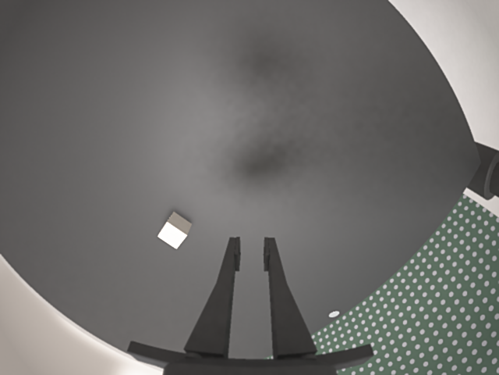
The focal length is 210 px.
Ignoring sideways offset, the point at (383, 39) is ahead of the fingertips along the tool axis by 93 mm.
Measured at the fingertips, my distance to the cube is 101 mm.
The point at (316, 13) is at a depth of 133 mm.
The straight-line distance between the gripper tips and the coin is 279 mm.
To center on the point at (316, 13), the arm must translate right.
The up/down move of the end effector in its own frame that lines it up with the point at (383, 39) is 155 mm up.
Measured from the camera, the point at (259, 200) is 204 mm away.
